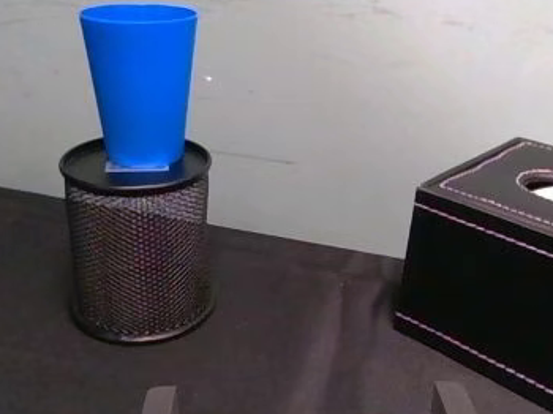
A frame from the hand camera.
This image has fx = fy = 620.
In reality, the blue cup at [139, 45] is 2.0 inches wide.
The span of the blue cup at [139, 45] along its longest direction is 3.7 inches.
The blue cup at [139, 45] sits 12.2 inches from the camera.
